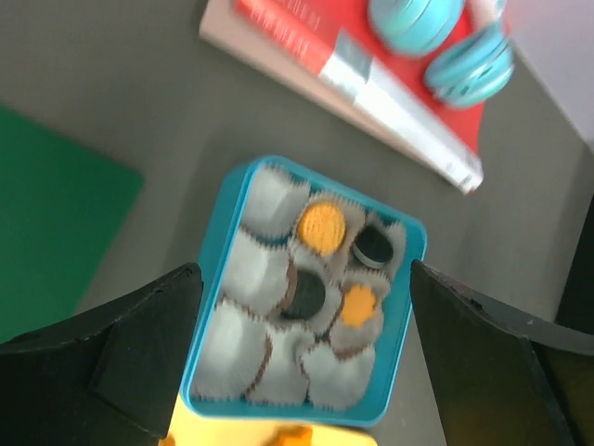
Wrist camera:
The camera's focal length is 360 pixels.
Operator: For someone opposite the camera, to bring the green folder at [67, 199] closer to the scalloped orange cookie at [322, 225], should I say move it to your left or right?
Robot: left
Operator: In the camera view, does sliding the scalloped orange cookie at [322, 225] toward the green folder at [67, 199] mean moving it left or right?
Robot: left
